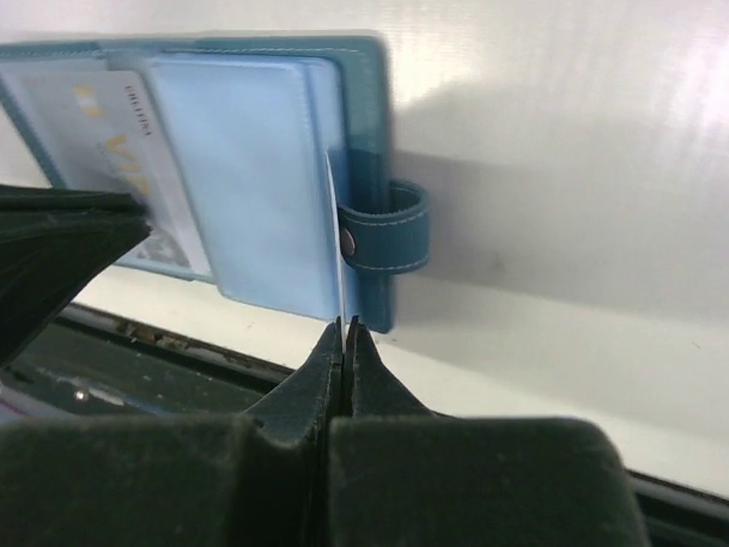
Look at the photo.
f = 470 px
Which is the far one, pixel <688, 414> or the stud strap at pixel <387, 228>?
pixel <688, 414>
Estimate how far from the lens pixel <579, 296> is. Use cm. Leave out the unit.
14.7
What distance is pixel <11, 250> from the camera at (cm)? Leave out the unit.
15.5
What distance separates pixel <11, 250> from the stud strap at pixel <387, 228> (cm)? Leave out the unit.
12.5
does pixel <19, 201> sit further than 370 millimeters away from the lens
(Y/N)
N.
